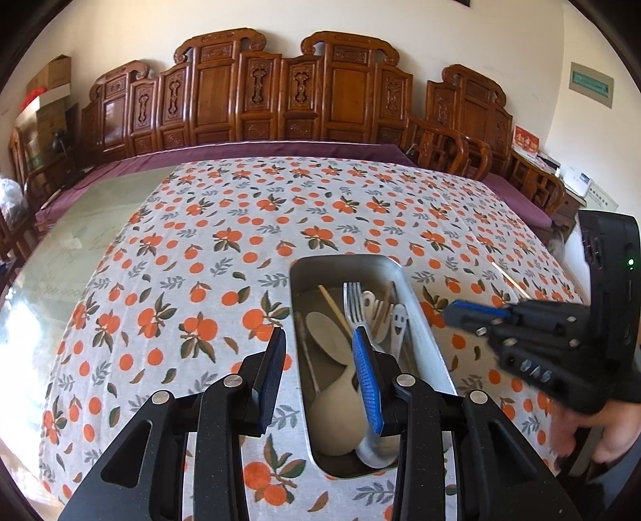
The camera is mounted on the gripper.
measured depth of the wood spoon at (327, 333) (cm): 23
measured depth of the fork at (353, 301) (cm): 24
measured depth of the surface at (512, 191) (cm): 101
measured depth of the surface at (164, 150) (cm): 105
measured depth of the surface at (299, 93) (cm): 101
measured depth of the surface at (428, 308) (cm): 29
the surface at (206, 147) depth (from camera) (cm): 103
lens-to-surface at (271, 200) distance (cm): 44
